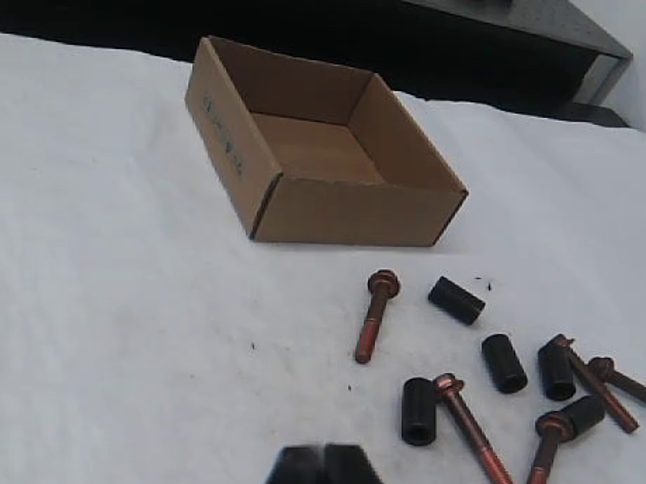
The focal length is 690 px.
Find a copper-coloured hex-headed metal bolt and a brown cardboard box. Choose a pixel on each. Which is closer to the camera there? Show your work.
Copper-coloured hex-headed metal bolt: at (447, 385), depth: about 37.5 cm
Brown cardboard box: at (322, 160), depth: about 51.8 cm
Comparison: 37.5 < 51.8
Closer to the camera: copper-coloured hex-headed metal bolt
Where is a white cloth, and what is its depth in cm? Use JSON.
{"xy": [94, 364], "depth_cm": 30.7}
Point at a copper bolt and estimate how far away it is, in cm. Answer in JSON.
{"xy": [603, 365], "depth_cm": 44.0}
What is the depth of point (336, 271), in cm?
42.5
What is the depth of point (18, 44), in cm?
46.5
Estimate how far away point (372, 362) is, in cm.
37.9
